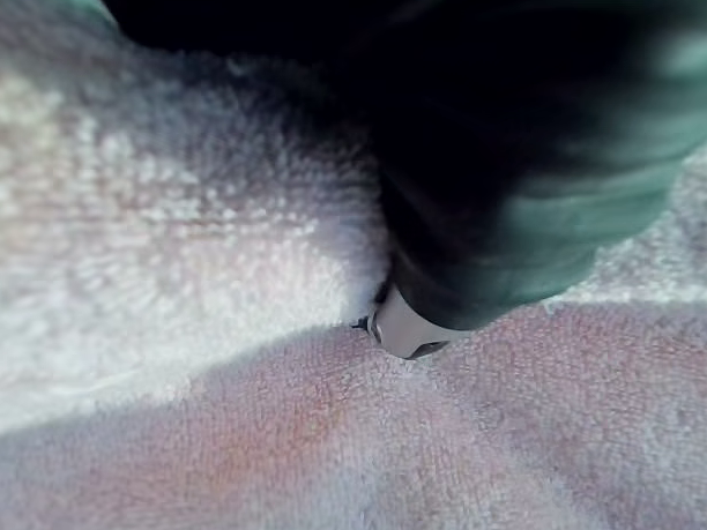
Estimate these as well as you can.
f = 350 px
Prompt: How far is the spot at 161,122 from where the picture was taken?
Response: 6.7 centimeters

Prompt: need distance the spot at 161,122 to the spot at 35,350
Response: 5.1 centimeters

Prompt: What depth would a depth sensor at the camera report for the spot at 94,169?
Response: 6.5 centimeters

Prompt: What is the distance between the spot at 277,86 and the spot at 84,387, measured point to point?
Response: 7.7 centimeters

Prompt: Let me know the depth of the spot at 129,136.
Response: 6.5 centimeters

